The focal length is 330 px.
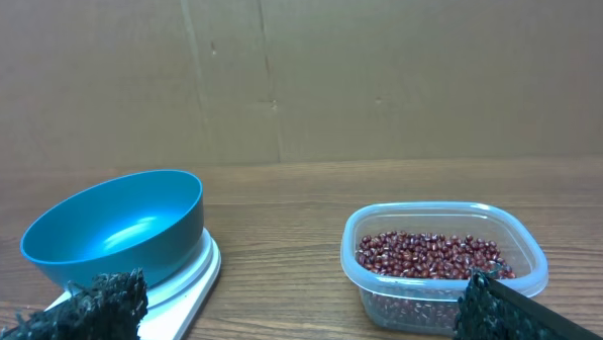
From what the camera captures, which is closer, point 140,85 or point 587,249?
point 587,249

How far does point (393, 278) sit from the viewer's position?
24.6cm

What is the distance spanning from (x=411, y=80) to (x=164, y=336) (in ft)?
1.65

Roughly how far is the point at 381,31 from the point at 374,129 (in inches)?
6.48

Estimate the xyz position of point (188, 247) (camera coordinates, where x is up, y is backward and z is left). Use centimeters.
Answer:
(-7.7, -32.8, 11.3)

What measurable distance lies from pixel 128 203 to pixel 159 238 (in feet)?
0.49

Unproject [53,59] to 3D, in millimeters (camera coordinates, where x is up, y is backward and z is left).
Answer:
(220, -654, 494)

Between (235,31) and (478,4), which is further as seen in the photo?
(235,31)

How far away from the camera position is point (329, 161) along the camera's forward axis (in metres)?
0.63

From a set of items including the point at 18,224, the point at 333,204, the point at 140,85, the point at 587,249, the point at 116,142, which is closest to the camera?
the point at 587,249

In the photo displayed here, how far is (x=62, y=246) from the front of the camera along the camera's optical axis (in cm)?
34.4

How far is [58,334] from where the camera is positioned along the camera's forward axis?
2.46 inches

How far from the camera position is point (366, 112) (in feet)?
1.93

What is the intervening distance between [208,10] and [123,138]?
12.95 inches

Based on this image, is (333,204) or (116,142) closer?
(333,204)

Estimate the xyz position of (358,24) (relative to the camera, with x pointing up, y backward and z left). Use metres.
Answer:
(0.237, -0.533, -0.093)

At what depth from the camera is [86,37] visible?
2.046ft

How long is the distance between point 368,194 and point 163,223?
0.29 meters

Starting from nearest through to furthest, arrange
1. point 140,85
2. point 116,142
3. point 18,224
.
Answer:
point 18,224
point 140,85
point 116,142

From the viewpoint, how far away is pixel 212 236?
453mm

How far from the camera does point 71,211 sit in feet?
1.20

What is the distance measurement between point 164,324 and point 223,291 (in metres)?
0.07

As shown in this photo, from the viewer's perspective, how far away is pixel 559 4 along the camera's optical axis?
470mm
